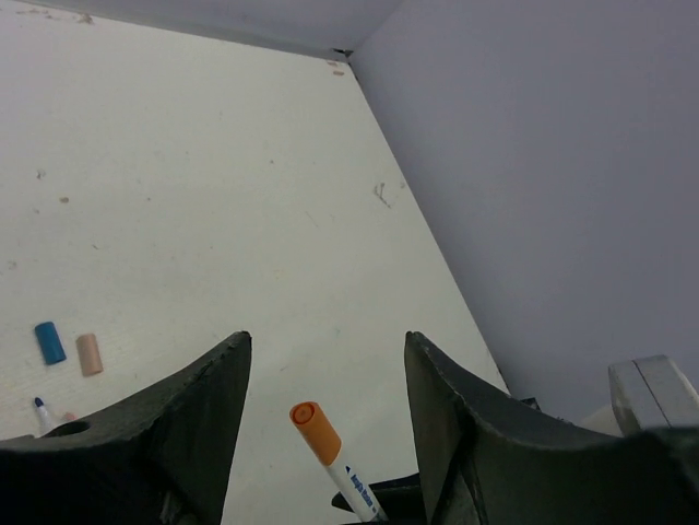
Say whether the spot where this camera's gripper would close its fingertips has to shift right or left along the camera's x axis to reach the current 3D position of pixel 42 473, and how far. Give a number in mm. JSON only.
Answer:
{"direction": "left", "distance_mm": 25}

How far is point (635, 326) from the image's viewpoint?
636 mm

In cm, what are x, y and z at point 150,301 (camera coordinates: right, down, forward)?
(-18.4, 3.2, 37.8)

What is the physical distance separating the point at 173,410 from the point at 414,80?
2.581 ft

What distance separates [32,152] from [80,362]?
0.18 metres

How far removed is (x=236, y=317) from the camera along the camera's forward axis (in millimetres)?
431

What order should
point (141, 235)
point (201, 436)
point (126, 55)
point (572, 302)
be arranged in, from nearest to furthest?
point (201, 436)
point (141, 235)
point (126, 55)
point (572, 302)

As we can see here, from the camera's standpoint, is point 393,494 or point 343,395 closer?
point 393,494

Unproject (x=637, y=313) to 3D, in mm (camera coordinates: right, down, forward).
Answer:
(420, 71, 630)

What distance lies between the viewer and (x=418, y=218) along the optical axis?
29.21 inches

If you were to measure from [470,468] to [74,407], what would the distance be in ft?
1.11

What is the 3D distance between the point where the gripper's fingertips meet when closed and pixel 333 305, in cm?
38.2

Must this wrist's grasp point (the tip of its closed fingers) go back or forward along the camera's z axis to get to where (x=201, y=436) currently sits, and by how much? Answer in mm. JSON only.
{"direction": "back", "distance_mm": 56}

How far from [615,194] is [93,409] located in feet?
2.24

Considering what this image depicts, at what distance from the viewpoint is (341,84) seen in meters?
0.73

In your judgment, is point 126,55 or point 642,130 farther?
point 642,130

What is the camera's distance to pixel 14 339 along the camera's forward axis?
0.30 metres

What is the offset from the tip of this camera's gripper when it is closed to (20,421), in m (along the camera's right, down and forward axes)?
(-0.222, 0.082, 0.140)

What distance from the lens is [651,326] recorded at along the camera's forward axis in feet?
2.04

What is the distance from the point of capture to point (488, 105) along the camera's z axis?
69.6 cm

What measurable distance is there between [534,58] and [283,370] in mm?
581

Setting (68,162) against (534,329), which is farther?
(534,329)

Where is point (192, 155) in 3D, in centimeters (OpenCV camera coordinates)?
(-18.1, -12.1, 46.7)

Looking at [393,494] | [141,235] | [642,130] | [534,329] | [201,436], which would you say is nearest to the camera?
[201,436]

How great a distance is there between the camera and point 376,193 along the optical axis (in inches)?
26.87

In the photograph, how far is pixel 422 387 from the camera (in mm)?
114

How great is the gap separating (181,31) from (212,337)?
393 millimetres
